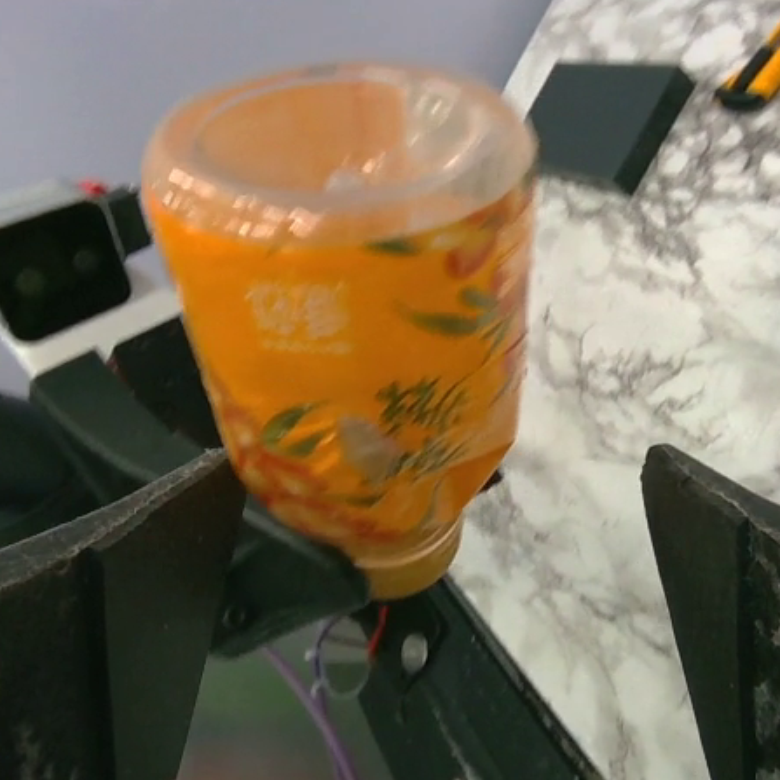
What lateral offset separates the orange label from the gripper's fingertips in millimeters?
Probably 10mm to the left.

